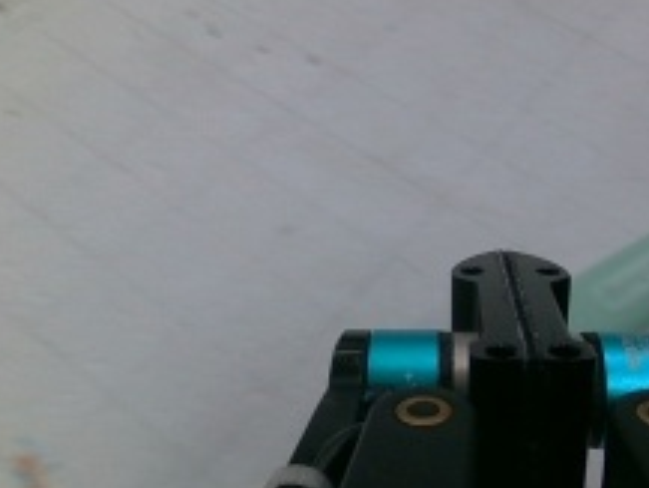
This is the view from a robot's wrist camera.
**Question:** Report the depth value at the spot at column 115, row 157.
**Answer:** approx. 6.6 inches

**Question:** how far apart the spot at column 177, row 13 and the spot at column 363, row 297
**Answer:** approx. 4.3 inches

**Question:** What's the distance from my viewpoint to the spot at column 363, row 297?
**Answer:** approx. 5.6 inches

